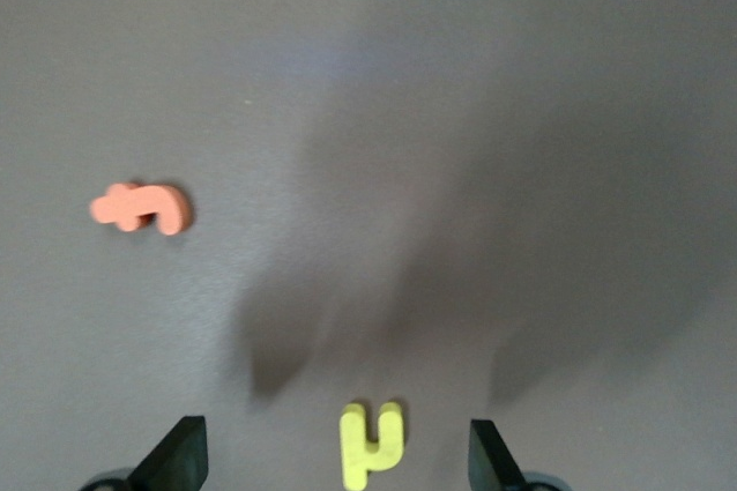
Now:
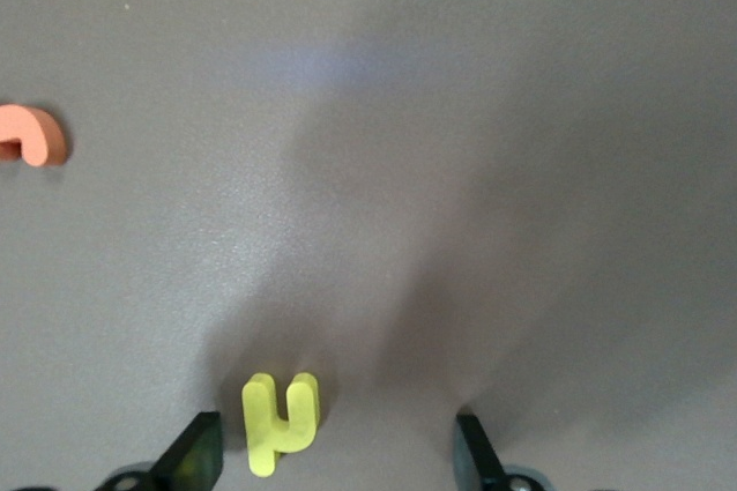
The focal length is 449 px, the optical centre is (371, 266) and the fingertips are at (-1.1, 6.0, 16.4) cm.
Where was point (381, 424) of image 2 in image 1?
[456, 443]
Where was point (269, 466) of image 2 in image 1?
[361, 483]
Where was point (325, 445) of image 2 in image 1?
[408, 462]
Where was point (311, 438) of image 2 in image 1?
[399, 457]
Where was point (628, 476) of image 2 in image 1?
[651, 484]
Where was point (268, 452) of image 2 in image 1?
[361, 471]
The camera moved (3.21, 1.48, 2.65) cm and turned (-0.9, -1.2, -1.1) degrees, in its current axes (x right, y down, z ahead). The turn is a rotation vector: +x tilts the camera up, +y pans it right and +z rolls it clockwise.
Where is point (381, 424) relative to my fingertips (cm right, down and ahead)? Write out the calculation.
Match in image 1: (456, 443)
Lens distortion: small
With the camera's turn undone = (456, 443) rotated by (0.9, 1.2, 1.1) degrees = (462, 437)
Parallax in x = 462 - 381 = 81 px
Pixels from centre = 462 - 371 = 91 px
Depth = (focal length · move right - pixels from centre · move ahead) / parallax = (449 · 3.21 - 91 · 2.65) / 81 = (1441.29 - 241.15) / 81 = 1200.14 / 81 = 14.8 cm
Right of the camera = (x - centre x) · depth / focal length = (381 - 371) · 14.8 / 449 = 0.3 cm
Down from the camera = (y - centre y) · depth / focal length = (424 - 266) · 14.8 / 449 = 5.2 cm
From the fingertips = (right, down, depth) - fingertips = (0.3, 5.2, 14.8) - (-1.1, 6.0, 16.4) = (1.4, -0.8, -1.6) cm
Between the fingers? yes
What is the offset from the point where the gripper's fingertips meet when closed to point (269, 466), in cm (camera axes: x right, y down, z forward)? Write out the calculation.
Match in image 1: (361, 483)
Lens distortion: small
With the camera's turn undone = (361, 483) rotated by (0.9, 1.2, 1.1) degrees = (366, 474)
Parallax in x = 366 - 269 = 97 px
Pixels from centre = 366 - 371 = -5 px
Depth = (focal length · move right - pixels from centre · move ahead) / parallax = (449 · 3.21 - (-5) · 2.65) / 97 = (1441.29 - (-13.25)) / 97 = 1454.54 / 97 = 15.0 cm
Right of the camera = (x - centre x) · depth / focal length = (269 - 371) · 15.0 / 449 = -3.4 cm
Down from the camera = (y - centre y) · depth / focal length = (466 - 266) · 15.0 / 449 = 6.7 cm
From the fingertips = (right, down, depth) - fingertips = (-3.4, 6.7, 15.0) - (-1.1, 6.0, 16.4) = (-2.3, 0.7, -1.4) cm
Between the fingers? maybe
